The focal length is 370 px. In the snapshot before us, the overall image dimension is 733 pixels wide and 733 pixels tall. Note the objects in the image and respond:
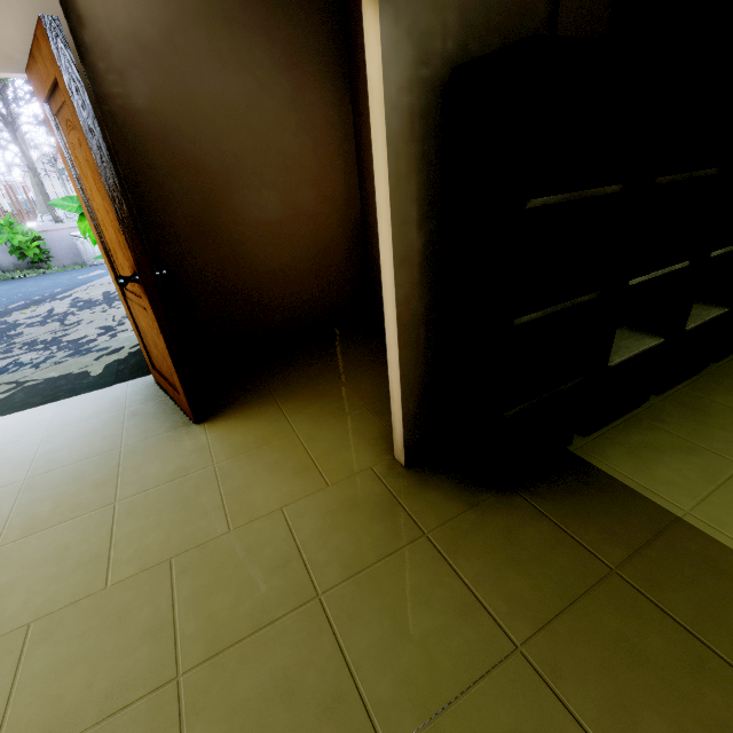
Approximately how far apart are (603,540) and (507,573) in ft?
1.43

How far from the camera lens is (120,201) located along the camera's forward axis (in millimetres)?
1872

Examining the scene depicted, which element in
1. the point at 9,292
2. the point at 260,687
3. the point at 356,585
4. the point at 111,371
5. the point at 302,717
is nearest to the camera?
the point at 302,717

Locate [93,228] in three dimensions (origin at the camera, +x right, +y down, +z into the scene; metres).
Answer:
(-1.84, -0.93, 2.47)

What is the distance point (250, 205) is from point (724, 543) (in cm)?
349

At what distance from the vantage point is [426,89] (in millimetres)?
1262

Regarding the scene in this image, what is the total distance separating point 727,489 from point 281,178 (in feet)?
11.4

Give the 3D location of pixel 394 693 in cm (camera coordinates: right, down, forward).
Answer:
(9, 100, 112)

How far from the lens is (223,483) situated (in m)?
1.97

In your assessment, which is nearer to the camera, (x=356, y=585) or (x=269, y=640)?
(x=269, y=640)

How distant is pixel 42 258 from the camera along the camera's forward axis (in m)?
10.8

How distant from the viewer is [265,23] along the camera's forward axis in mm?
2633

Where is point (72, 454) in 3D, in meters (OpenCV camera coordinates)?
(-1.87, 0.56, 2.33)

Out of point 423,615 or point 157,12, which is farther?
point 157,12

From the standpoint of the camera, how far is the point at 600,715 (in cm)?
103

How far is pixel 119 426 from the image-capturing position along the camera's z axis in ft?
8.39

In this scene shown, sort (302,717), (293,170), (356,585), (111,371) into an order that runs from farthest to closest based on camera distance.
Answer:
(111,371) > (293,170) > (356,585) > (302,717)

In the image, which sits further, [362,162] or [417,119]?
[362,162]

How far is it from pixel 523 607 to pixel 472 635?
216 millimetres

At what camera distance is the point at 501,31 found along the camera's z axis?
1.31 meters

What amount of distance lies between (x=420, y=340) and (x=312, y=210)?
218 cm

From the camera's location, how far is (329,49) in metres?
2.88

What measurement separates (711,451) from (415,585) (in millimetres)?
1679
